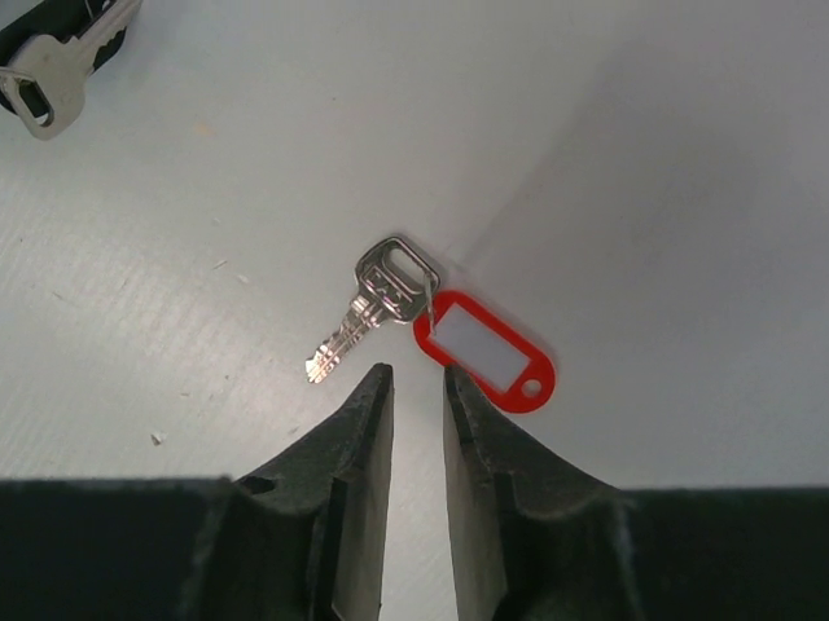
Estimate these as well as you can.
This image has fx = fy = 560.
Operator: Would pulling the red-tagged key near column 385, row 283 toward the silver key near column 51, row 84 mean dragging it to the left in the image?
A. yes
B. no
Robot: A. yes
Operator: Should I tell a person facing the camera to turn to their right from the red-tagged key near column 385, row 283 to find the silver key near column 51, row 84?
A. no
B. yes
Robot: B. yes
